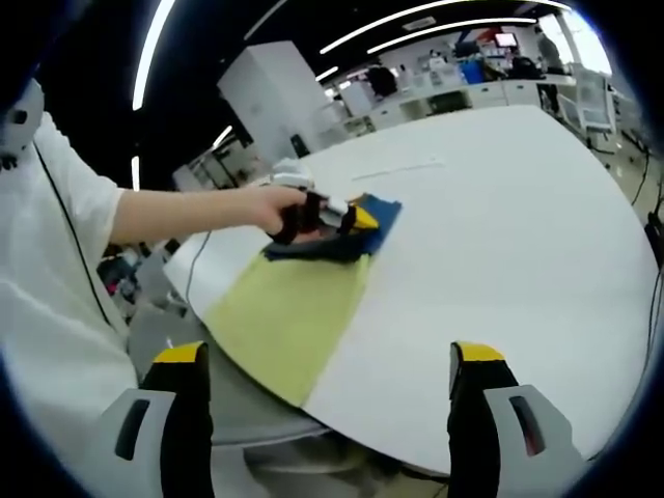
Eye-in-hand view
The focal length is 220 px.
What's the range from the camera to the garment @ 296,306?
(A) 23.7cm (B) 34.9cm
B
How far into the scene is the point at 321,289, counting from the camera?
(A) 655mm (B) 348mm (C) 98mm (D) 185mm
B
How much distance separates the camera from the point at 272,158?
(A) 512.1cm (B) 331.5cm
B
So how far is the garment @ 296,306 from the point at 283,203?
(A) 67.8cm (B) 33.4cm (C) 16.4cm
C
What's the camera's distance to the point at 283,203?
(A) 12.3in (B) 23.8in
A
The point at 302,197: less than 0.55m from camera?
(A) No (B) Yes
B
